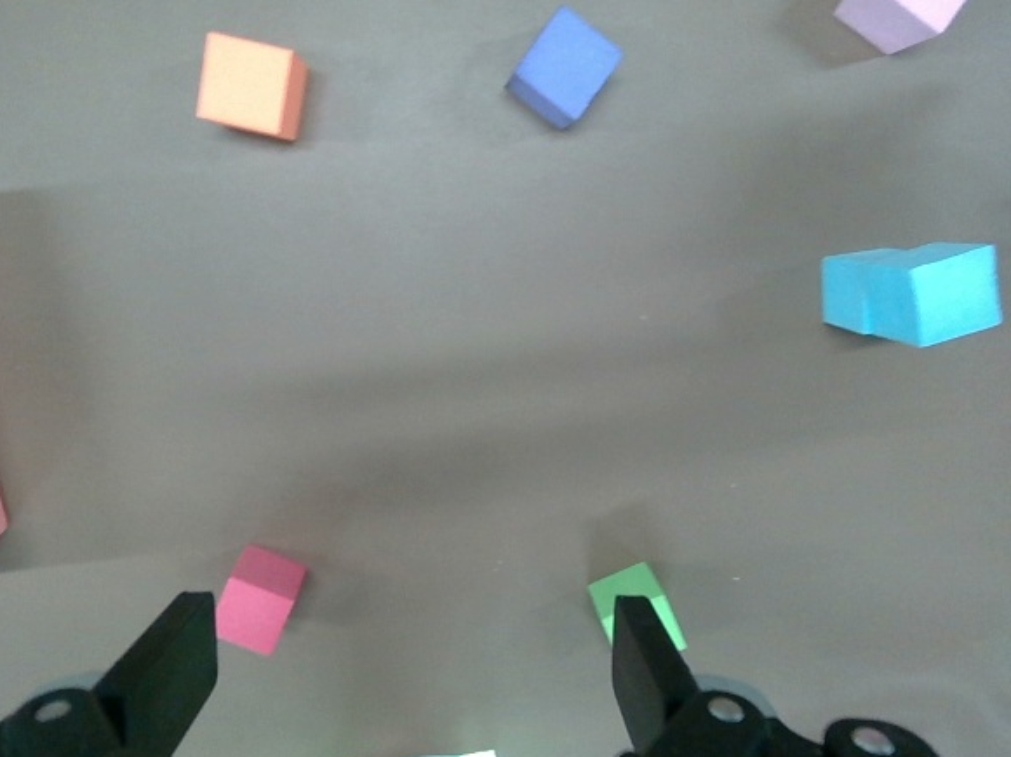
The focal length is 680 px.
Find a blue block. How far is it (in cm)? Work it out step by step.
Position in the image: (571, 60)
Edges: (534, 109), (594, 30)
Span in the image = sqrt((594 - 534)^2 + (109 - 30)^2) = 99 px
Physical span: about 7.0 cm
Depth = focal length * physical span / span in the image = 680 * 7.0 / 99 = 48.1 cm
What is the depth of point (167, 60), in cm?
53.4
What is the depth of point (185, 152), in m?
0.549
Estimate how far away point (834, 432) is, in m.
0.626
